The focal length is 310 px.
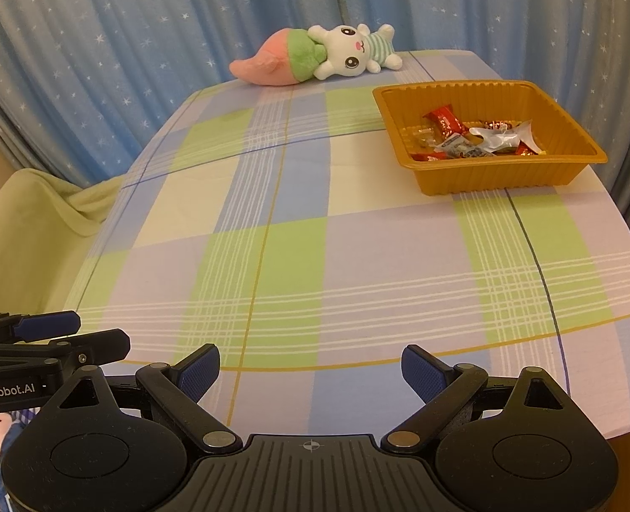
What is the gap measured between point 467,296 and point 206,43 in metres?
0.925

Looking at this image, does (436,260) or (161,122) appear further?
(161,122)

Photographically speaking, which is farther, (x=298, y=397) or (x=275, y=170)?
(x=275, y=170)

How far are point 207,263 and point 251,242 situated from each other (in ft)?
0.192

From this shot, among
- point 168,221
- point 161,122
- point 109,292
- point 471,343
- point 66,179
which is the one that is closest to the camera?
point 471,343

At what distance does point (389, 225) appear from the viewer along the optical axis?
1.096 ft

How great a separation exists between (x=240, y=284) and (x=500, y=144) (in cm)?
37.5

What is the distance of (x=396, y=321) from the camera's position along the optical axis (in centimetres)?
26.6

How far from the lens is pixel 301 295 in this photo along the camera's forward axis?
12.03 inches

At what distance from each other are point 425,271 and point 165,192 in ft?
1.414

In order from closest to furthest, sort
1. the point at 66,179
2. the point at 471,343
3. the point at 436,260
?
the point at 471,343, the point at 436,260, the point at 66,179

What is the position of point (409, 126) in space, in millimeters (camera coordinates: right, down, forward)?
(145, -199, 439)

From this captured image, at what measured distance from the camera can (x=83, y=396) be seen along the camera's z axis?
0.211 ft

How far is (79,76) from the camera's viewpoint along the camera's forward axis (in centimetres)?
77.9

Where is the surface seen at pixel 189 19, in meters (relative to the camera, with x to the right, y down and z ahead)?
(-0.353, -0.684, 0.657)

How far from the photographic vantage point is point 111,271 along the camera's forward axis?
402 millimetres

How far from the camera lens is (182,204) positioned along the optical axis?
45.2 centimetres

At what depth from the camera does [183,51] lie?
74.6 centimetres

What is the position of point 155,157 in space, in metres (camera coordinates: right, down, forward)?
(-0.336, -0.212, 0.586)

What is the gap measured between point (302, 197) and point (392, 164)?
127 mm

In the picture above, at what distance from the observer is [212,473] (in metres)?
0.044

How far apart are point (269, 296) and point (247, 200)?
0.161 meters

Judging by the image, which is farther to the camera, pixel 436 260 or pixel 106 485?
pixel 436 260
